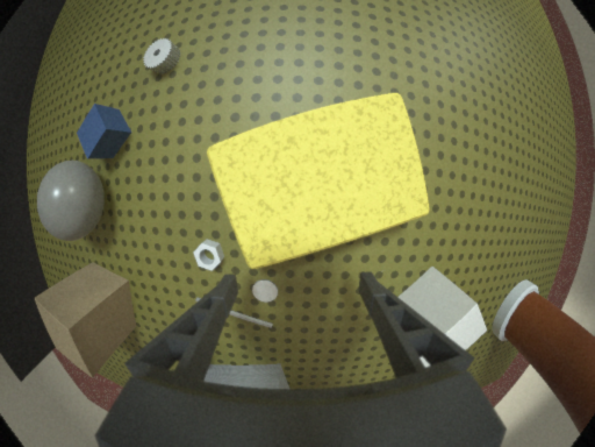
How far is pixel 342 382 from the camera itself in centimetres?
20.0

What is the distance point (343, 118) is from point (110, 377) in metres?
0.516

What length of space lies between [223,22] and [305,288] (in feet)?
0.742

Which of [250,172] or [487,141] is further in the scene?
[487,141]

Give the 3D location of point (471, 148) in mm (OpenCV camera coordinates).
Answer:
(149, -64, 139)

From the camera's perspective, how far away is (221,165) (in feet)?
0.348

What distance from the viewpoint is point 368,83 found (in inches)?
5.12

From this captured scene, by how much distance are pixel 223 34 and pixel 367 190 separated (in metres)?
0.160

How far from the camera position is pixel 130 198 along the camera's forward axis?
150 millimetres

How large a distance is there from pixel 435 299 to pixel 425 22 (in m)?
0.236

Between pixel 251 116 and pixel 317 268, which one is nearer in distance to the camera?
pixel 251 116

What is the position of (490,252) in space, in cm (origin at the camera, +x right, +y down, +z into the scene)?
(19.9, 2.9, 16.2)

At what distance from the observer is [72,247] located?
16.3cm

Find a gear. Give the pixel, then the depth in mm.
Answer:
(165, 56), 108 mm

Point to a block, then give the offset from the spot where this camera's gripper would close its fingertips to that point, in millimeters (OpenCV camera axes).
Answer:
[445,307], offset (104, 27, 7)

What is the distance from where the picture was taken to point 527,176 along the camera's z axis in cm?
14.2

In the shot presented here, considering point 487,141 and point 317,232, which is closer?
point 317,232

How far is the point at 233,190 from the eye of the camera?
109mm

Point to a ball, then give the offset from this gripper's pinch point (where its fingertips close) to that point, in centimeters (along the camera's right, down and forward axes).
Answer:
(70, 200), offset (-16.5, -4.9, -1.8)

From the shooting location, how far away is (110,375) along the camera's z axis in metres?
0.224

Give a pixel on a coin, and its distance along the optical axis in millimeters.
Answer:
(265,290), 166 millimeters

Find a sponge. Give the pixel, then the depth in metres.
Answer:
[320,178], 0.108 metres

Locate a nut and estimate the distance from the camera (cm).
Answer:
[205,259], 15.8 cm
